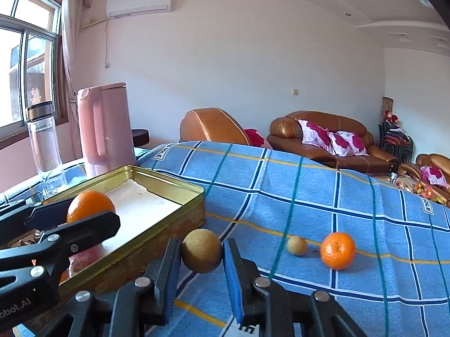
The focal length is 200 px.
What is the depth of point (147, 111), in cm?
228.5
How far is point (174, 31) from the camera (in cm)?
183.2
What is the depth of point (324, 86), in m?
2.308
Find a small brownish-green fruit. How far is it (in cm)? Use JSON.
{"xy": [202, 252], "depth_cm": 11.1}
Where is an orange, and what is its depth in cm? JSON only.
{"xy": [337, 248], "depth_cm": 18.1}
